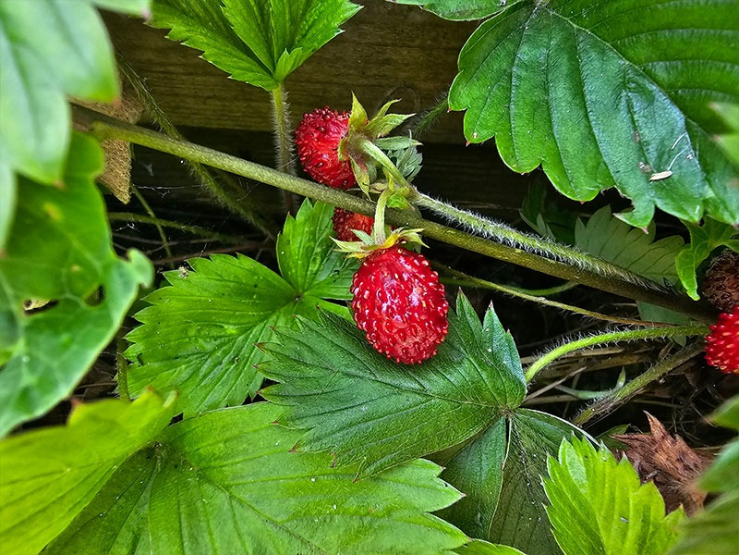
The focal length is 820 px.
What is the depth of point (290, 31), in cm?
12.1
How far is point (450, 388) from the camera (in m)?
0.12
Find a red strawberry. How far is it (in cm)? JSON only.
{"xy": [400, 304], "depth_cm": 11.0}
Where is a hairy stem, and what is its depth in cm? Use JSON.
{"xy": [393, 217], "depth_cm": 11.8}
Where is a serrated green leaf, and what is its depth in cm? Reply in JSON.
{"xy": [393, 391], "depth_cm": 11.8}
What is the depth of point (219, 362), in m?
0.13
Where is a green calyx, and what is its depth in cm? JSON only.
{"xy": [369, 144], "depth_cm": 11.2}
